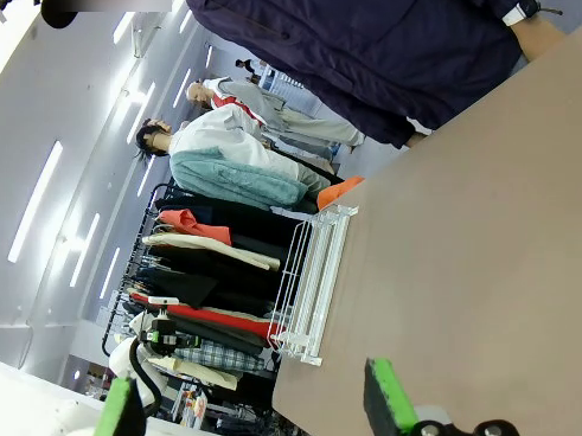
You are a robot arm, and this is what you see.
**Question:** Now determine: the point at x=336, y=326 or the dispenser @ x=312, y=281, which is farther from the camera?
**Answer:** dispenser @ x=312, y=281

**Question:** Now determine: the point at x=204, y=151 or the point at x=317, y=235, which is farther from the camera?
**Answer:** point at x=204, y=151

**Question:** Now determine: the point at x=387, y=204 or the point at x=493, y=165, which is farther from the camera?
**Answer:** point at x=387, y=204

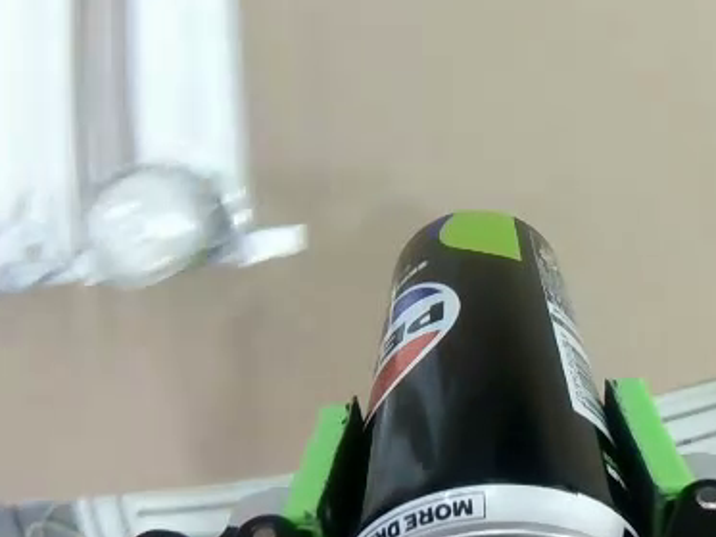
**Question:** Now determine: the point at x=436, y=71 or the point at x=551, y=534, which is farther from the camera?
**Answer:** point at x=436, y=71

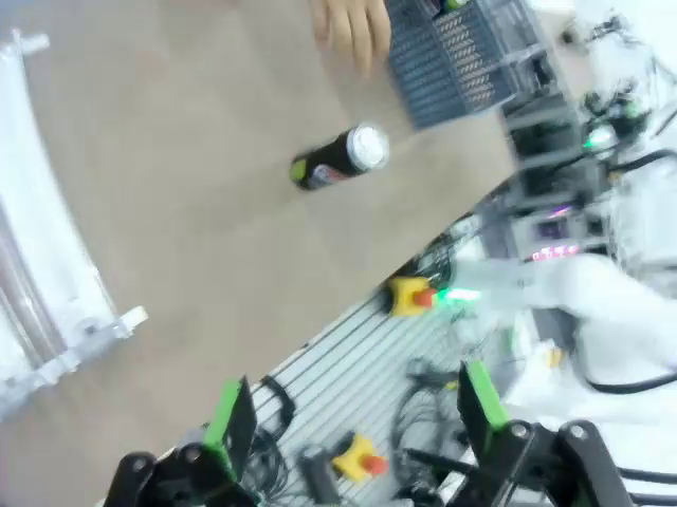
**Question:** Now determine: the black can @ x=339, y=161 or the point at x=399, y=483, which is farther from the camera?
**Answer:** point at x=399, y=483

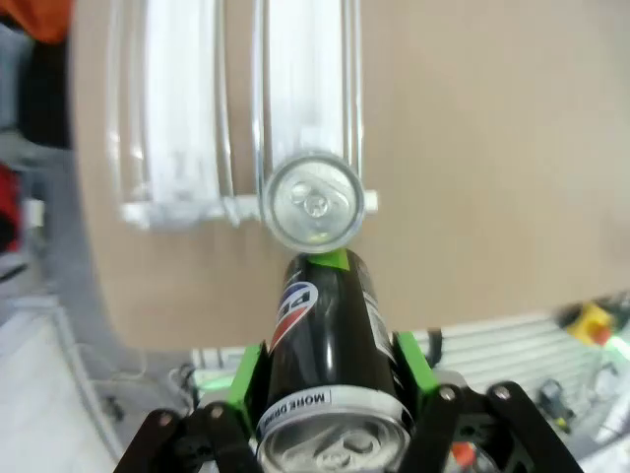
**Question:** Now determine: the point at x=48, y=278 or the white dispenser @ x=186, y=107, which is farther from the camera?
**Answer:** point at x=48, y=278

